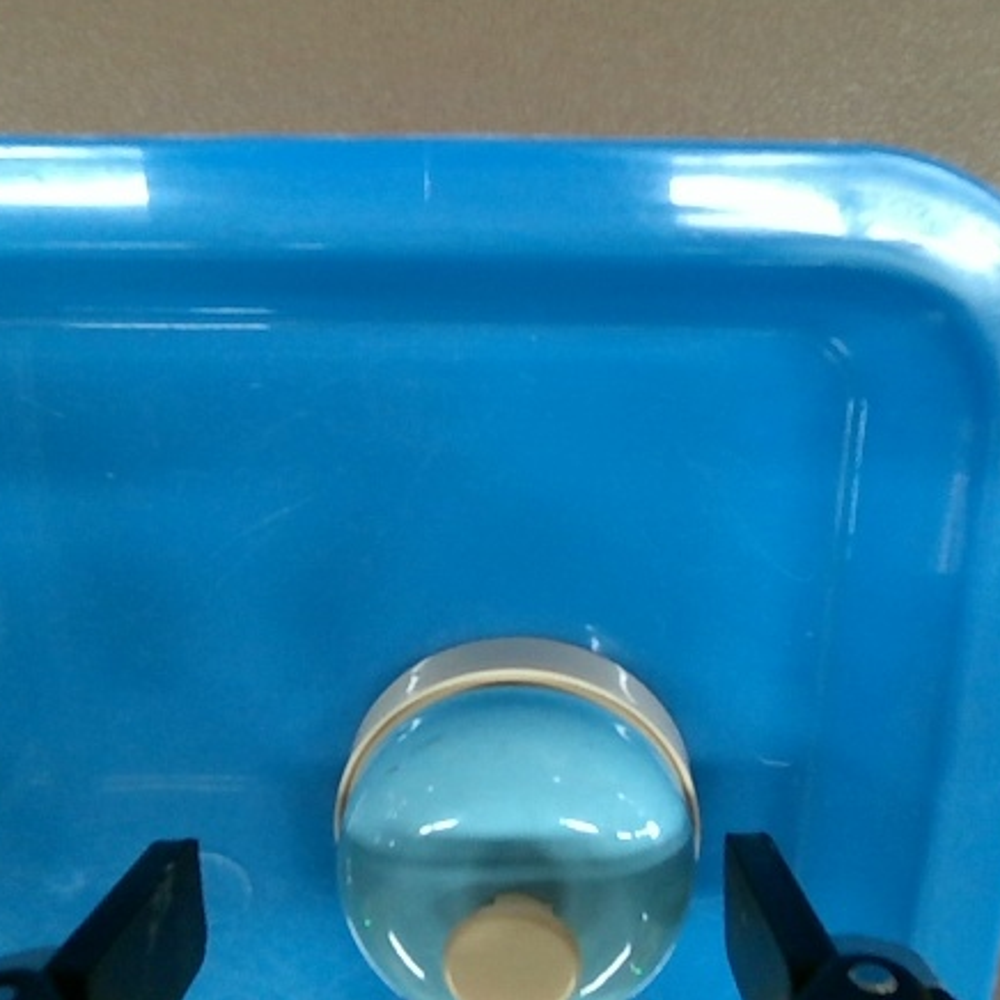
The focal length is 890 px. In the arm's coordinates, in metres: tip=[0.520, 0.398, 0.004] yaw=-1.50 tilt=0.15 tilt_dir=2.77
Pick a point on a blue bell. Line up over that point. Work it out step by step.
Blue bell: pixel (517, 842)
Where the gripper would land: (462, 851)
Error right in the picture ~ 0.013 m
Error up in the picture ~ 0.022 m
Picture right, in the arm's axes = (cos(yaw), sin(yaw)) = (cos(-1.50), sin(-1.50)) = (0.071, -0.997)
Picture up, in the arm's axes = (-sin(yaw), cos(yaw)) = (0.997, 0.071)
Move = error right * picture right + error up * picture up = 0.013 * (0.071, -0.997) + 0.022 * (0.997, 0.071) = (0.023, -0.011) m
New position = tip + move = (0.520, 0.398) + (0.023, -0.011) = (0.543, 0.387) m
Length of the move = sqrt(0.023**2 + (-0.011)**2) = 0.025 m
Lined up before moving (within 0.02 m)? 0.025 >= 0.02, so no
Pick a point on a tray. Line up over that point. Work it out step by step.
Tray: pixel (973, 661)
Where the gripper would land: (462, 851)
Error right in the picture ~ 0.077 m
Error up in the picture ~ 0.049 m
Picture right, in the arm's axes = (cos(yaw), sin(yaw)) = (cos(-1.50), sin(-1.50)) = (0.071, -0.997)
Picture up, in the arm's axes = (-sin(yaw), cos(yaw)) = (0.997, 0.071)
Move = error right * picture right + error up * picture up = 0.077 * (0.071, -0.997) + 0.049 * (0.997, 0.071) = (0.054, -0.073) m
New position = tip + move = (0.520, 0.398) + (0.054, -0.073) = (0.574, 0.325) m
Length of the move = sqrt(0.054**2 + (-0.073)**2) = 0.091 m
Lined up before moving (within 0.02 m)? 0.091 >= 0.02, so no
